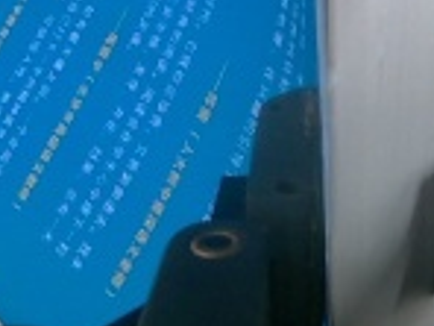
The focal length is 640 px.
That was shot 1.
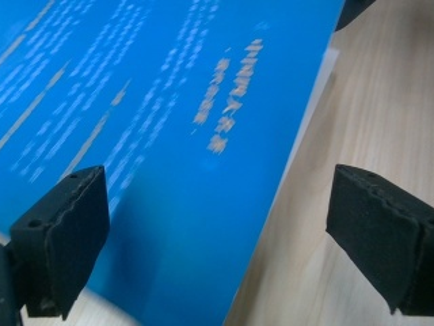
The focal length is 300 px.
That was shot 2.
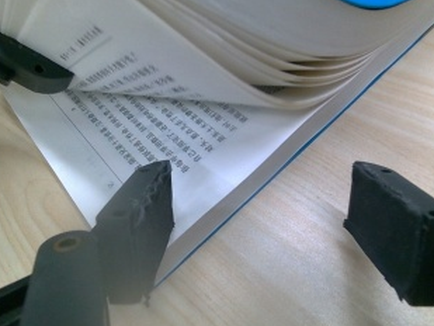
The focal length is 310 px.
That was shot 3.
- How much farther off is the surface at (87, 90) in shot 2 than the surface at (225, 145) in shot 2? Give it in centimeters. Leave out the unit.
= 4
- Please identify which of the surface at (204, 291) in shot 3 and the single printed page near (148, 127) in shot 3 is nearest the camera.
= surface at (204, 291) in shot 3
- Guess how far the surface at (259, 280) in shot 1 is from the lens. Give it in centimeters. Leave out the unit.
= 7
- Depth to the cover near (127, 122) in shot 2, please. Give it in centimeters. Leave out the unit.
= 12
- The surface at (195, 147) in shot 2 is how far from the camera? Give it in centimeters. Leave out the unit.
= 11
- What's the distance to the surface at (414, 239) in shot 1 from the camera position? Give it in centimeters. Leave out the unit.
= 9
